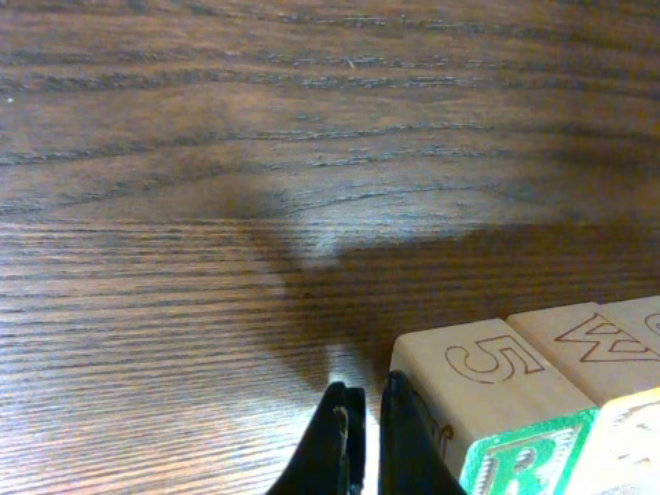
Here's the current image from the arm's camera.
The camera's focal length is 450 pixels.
The range from the camera to pixel 509,150 is 9 centimeters.
As the crow flies, pixel 329,101 to pixel 509,150 is 4 centimeters.
The segment joining pixel 486,356 and pixel 422,25 has a length of 7 centimeters.
The distance from the camera to pixel 392,371 is 9 centimeters.
Of pixel 329,101 and pixel 486,356, the one farther from the camera is pixel 486,356.
Seen from the camera, pixel 134,323 lies at a depth of 8 centimeters.
The estimated depth of pixel 391,393 from the camera is 9 centimeters.
